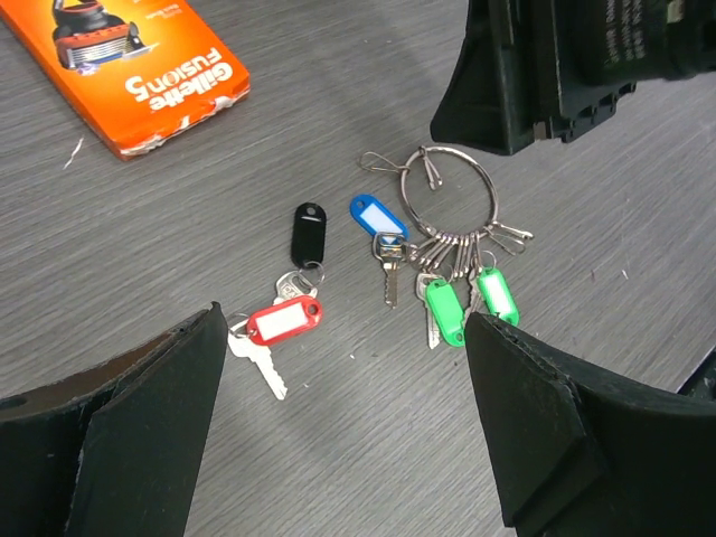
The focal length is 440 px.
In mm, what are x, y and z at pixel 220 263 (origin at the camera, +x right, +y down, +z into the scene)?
(-86, -5, 273)

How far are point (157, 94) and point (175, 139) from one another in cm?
2.9

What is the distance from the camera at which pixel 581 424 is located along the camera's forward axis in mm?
78

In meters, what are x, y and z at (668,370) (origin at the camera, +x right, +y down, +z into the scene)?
(0.249, 0.081, 0.350)

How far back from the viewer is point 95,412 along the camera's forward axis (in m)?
0.073

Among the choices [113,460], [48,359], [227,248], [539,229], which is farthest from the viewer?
[539,229]

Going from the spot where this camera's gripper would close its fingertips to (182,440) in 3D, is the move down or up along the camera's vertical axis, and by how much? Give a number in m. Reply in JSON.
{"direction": "down", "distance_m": 0.025}

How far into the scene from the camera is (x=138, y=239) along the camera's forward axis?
0.263m

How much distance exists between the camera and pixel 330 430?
0.861ft

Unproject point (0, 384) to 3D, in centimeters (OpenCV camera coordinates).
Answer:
(-18.3, 5.8, 22.2)

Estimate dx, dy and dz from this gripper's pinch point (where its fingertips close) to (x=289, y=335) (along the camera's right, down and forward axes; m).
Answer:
(-0.039, 0.021, 0.119)

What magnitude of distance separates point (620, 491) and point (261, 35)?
0.361 m

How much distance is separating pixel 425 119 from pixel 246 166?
0.152 m

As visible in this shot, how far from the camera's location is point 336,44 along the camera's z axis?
0.353 metres

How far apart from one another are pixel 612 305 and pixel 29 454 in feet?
1.270

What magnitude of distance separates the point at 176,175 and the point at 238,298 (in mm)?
91

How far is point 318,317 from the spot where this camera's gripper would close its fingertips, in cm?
13.1

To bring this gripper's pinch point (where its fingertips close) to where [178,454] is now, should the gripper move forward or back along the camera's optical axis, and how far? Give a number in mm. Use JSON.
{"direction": "back", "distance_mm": 42}

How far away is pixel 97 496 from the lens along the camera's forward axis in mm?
74

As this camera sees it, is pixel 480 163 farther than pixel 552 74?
Yes

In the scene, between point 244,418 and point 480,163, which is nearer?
point 244,418

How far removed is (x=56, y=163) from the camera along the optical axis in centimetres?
26.2

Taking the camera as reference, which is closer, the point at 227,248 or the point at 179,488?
the point at 179,488

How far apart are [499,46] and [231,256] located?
0.189 m

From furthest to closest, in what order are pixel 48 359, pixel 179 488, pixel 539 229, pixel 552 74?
pixel 539 229 > pixel 48 359 > pixel 552 74 > pixel 179 488

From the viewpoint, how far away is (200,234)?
275 mm

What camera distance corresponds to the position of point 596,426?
73mm
